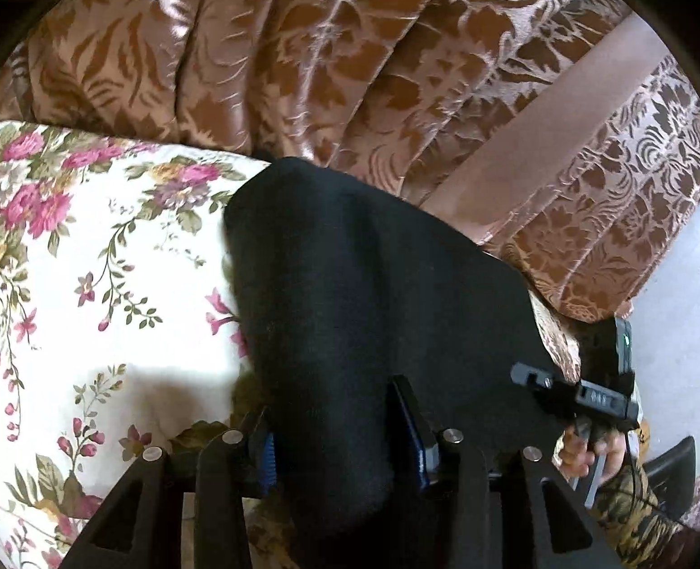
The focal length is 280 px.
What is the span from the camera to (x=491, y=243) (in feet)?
1.568

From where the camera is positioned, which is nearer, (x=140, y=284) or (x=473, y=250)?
(x=140, y=284)

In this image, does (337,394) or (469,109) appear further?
(469,109)

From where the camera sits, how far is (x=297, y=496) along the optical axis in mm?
75

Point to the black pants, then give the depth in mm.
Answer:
(374, 310), 123 mm

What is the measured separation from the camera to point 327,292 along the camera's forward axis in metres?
0.110

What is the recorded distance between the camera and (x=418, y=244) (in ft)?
0.577

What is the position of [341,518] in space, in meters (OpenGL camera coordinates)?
(-0.002, -0.077, -0.068)

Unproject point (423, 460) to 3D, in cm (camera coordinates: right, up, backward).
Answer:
(2.1, -4.9, -6.5)

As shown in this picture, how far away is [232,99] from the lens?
0.175 metres

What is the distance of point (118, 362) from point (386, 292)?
0.130m

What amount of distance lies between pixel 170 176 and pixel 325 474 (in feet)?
0.662

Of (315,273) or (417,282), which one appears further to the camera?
(417,282)

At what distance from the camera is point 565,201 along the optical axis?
1.292ft

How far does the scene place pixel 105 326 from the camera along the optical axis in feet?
0.278

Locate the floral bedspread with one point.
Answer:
[99, 288]

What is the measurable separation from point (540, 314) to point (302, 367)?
0.614 m

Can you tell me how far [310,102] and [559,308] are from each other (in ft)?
2.432

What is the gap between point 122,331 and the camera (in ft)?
0.292
